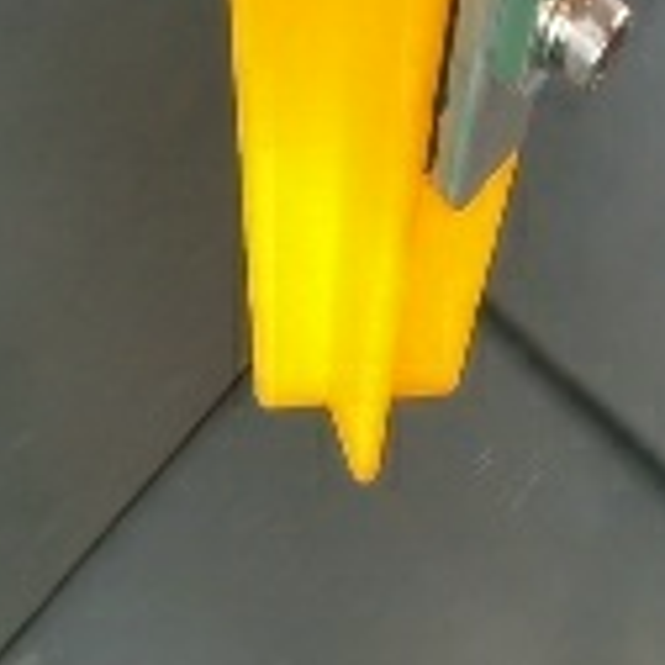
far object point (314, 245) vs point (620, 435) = point (620, 435)
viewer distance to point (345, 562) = 38.9 centimeters
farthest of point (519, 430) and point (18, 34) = point (519, 430)
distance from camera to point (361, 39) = 13.6 centimeters
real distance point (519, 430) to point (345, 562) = 10.0 centimeters
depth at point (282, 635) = 37.6 centimeters
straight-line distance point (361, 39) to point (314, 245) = 4.6 centimeters
